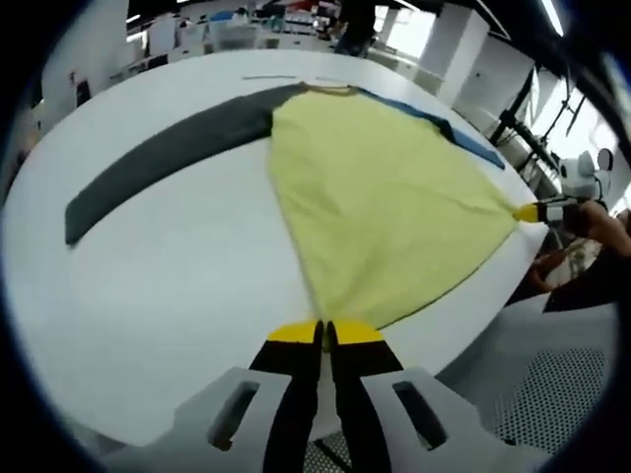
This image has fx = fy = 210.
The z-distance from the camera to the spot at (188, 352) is 9 cm.
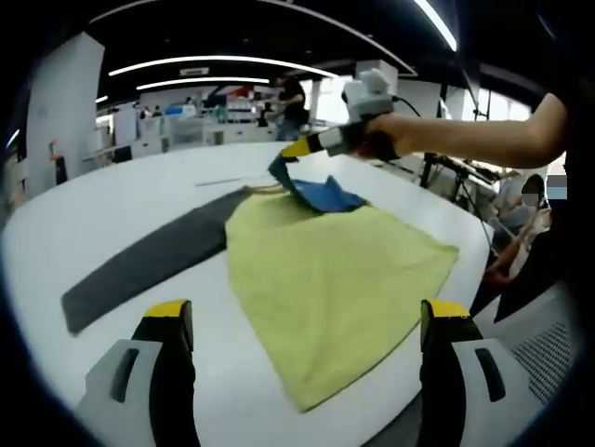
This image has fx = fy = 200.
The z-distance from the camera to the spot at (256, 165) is 64 cm.
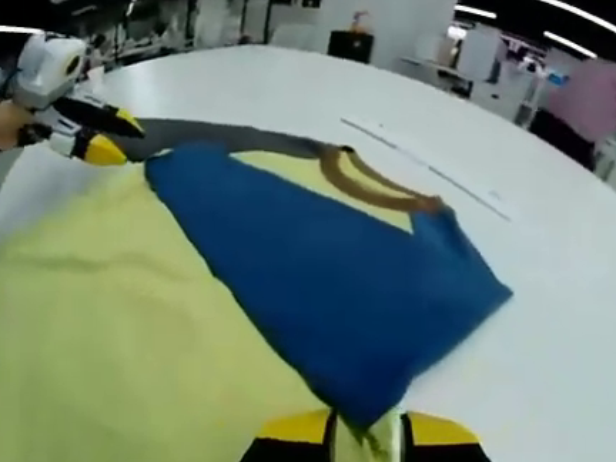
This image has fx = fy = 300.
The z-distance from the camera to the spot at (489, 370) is 14 cm.
